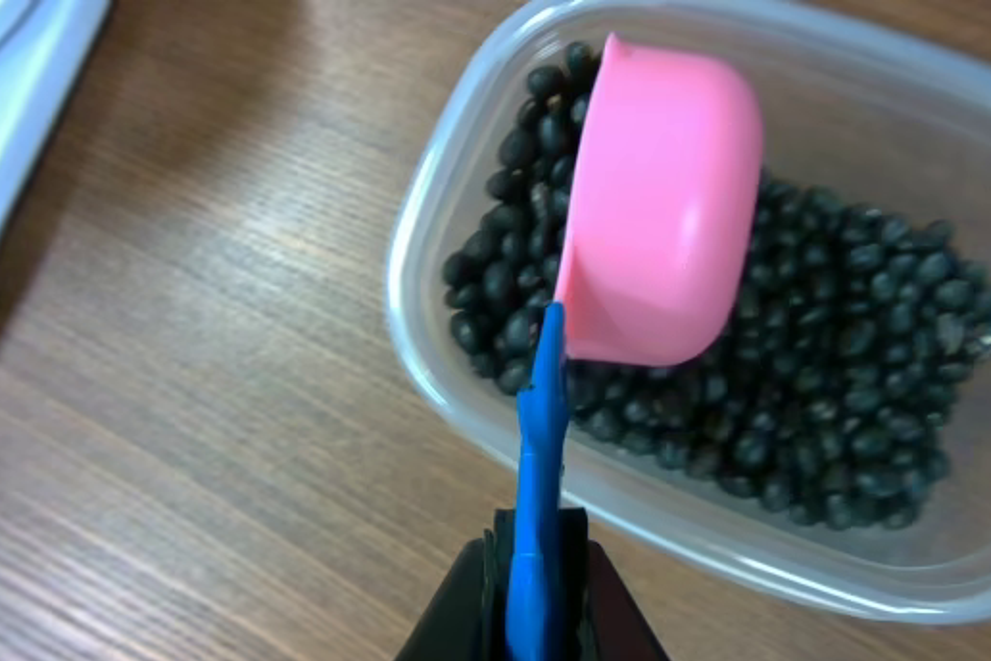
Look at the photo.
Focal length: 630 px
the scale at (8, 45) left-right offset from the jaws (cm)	19 left
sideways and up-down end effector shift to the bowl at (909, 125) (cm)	12 right and 5 up
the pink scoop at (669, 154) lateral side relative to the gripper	right
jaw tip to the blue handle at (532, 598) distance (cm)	2
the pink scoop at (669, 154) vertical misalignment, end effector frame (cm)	5 up
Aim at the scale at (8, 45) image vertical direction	up
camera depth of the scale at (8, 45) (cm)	22
